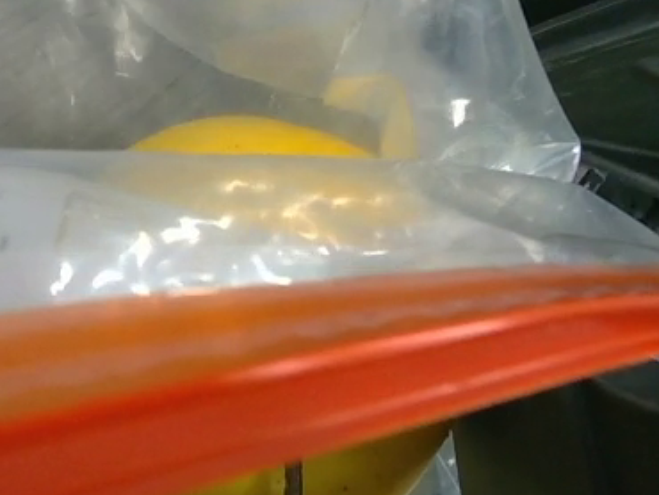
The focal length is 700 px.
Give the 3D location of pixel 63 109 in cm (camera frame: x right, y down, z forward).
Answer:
(-6.1, -3.2, 15.3)

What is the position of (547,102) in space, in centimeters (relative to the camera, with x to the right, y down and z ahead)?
(4.1, -2.7, 13.4)

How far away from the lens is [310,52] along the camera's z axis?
20.2 cm

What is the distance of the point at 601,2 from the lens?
5.33 inches

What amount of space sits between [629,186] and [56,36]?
12.8cm

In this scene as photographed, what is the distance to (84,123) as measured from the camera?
0.515ft

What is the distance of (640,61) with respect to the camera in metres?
0.131

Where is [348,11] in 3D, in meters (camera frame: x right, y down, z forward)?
(0.006, -0.072, 0.210)

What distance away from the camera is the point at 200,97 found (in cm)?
18.0

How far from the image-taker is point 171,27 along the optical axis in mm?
170

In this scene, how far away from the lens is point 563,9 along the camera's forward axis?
139 mm

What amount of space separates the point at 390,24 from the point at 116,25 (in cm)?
8.8

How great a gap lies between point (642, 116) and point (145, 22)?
0.113 metres

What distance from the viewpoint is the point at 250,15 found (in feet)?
0.614

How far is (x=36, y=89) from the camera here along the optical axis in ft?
0.485
